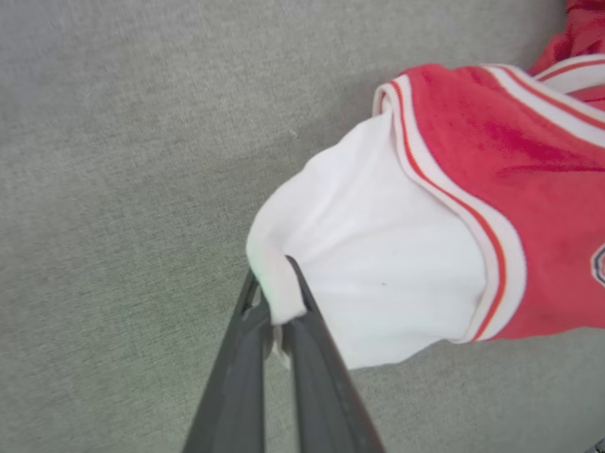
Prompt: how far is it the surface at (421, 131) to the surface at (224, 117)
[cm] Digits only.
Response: 9.4

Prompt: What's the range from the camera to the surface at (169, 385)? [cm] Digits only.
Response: 14.6

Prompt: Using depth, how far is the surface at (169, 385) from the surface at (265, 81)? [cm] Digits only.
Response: 15.9

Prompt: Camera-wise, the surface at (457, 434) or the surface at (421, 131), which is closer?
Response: surface at (421, 131)

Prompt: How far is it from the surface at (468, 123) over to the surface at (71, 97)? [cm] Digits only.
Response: 18.7

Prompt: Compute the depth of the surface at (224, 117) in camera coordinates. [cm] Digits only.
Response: 15.3

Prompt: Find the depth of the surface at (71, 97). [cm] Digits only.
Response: 13.6

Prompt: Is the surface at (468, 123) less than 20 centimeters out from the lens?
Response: yes

